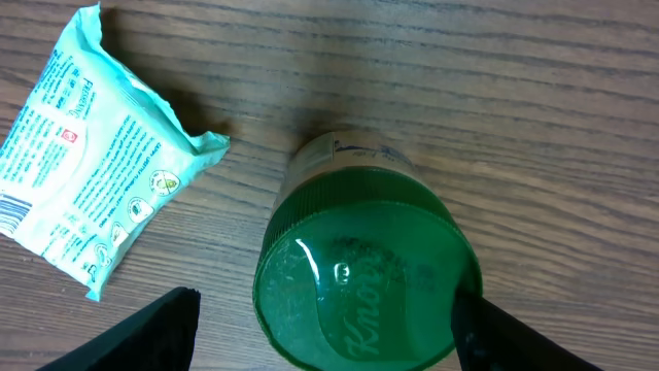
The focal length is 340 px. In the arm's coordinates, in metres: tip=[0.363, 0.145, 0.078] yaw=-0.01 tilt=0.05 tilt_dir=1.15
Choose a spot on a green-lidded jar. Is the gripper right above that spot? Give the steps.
Green-lidded jar: at (367, 262)
Where the gripper would land: (325, 305)
Offset right in the image ≈ 0.012 m
Offset up in the image ≈ 0.014 m
Image right, in the arm's axes = (cos(yaw), sin(yaw)) = (cos(-0.01), sin(-0.01)) = (1.000, -0.010)
Image up, in the arm's axes = (-sin(yaw), cos(yaw)) = (0.010, 1.000)
Move = offset right × image right + offset up × image up = 0.012 × (1.000, -0.010) + 0.014 × (0.010, 1.000) = (0.012, 0.014) m
Goal = tip + move = (0.363, 0.145) + (0.012, 0.014) = (0.375, 0.159) m
Length of the move = √(0.012² + 0.014²) = 0.018 m
Lined up (within 0.02 m)? 0.018 < 0.02, so yes
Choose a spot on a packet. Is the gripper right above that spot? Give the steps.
Packet: at (101, 156)
Where the gripper would land: (325, 305)
Offset right in the image ≈ -0.095 m
Offset up in the image ≈ 0.025 m
Image right, in the arm's axes = (cos(yaw), sin(yaw)) = (cos(-0.01), sin(-0.01)) = (1.000, -0.010)
Image up, in the arm's axes = (-sin(yaw), cos(yaw)) = (0.010, 1.000)
Move = offset right × image right + offset up × image up = -0.095 × (1.000, -0.010) + 0.025 × (0.010, 1.000) = (-0.095, 0.026) m
Goal = tip + move = (0.363, 0.145) + (-0.095, 0.026) = (0.268, 0.171) m
Length of the move = √((-0.095)² + 0.026²) = 0.098 m
Lined up (within 0.02 m)? 0.098 ≥ 0.02, so no
